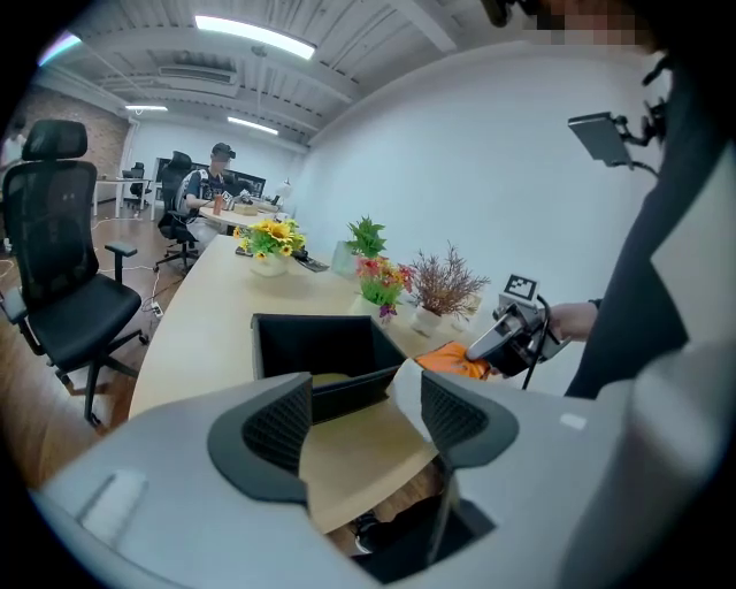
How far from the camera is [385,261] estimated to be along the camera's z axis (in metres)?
0.463

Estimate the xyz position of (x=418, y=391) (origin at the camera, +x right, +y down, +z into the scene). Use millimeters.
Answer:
(58, 114, 180)

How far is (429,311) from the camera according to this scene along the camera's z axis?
20.90 inches

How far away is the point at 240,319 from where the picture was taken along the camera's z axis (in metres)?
0.306

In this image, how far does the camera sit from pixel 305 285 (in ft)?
1.829

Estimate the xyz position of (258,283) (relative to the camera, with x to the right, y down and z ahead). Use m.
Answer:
(-0.315, -0.026, 0.452)

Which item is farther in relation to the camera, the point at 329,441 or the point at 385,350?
the point at 385,350

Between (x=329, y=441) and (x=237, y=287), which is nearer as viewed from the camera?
(x=329, y=441)

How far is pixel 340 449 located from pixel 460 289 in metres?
0.494

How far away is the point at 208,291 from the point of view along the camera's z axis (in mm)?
326

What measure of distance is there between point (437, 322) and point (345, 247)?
50.4cm

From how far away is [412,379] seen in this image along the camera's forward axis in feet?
0.609

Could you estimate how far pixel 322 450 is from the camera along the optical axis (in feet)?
0.541

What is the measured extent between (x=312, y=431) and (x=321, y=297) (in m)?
0.392

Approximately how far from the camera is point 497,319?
0.947 ft

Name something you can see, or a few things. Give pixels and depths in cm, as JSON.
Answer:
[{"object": "pack", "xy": [454, 359], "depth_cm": 23.2}, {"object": "container", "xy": [317, 352], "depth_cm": 27.7}]

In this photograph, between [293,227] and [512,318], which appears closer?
[512,318]

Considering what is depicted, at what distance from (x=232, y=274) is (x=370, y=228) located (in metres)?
0.609
